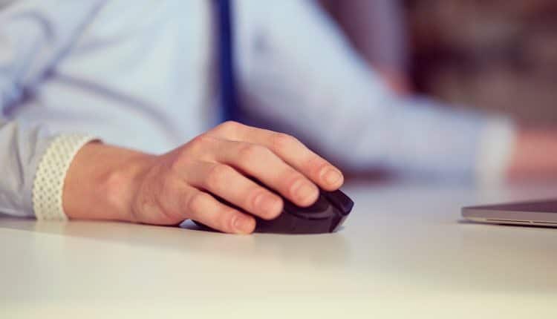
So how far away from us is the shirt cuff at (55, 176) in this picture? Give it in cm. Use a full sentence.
Seen from the camera, the shirt cuff at (55, 176) lies at a depth of 88.8 centimetres.
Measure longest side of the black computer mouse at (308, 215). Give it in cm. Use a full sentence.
The actual length of the black computer mouse at (308, 215) is close to 9.6 centimetres.
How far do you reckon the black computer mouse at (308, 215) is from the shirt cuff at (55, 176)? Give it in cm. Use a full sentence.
A string stretched from the black computer mouse at (308, 215) to the shirt cuff at (55, 176) would measure 20.5 centimetres.
